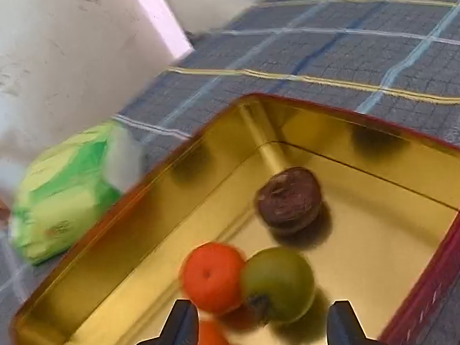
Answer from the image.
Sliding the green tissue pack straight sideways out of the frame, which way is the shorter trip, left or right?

left

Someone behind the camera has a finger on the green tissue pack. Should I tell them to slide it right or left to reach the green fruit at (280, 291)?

right

